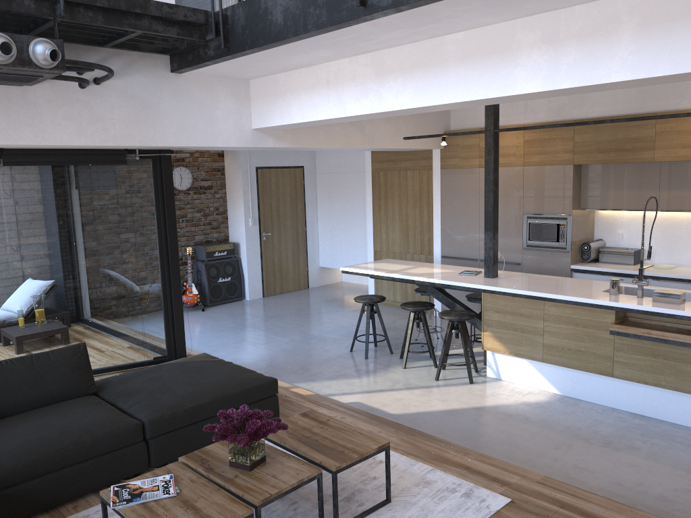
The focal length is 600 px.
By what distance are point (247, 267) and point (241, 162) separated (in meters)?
1.66

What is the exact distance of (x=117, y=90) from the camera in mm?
4754

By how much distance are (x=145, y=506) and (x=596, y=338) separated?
3699 mm

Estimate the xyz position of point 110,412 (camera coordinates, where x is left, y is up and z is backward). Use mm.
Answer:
(1444, -886, -3675)

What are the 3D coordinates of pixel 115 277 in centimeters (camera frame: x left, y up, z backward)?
(215, -9, -559)

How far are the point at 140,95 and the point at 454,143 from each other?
4.14 metres

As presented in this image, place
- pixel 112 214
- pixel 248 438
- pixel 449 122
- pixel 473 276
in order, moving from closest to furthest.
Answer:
1. pixel 248 438
2. pixel 112 214
3. pixel 473 276
4. pixel 449 122

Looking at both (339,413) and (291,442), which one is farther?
(339,413)

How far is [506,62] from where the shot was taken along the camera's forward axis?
12.2 feet

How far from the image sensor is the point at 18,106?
4.27 m

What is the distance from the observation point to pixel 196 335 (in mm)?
7609

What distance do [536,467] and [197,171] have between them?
7.03 meters

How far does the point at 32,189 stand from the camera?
519 cm

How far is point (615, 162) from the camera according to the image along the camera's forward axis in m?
6.27

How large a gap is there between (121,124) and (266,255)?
5130 millimetres

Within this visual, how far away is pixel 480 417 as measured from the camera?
4.81 m

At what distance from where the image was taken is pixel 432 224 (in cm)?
808

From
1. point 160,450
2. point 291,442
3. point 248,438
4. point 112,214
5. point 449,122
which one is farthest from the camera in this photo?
point 449,122

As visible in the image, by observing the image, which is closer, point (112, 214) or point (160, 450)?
point (160, 450)

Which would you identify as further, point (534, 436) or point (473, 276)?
point (473, 276)

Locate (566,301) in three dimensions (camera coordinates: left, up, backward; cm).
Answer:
(-184, -28, -500)

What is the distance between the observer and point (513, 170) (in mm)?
7120

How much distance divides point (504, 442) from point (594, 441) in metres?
0.64
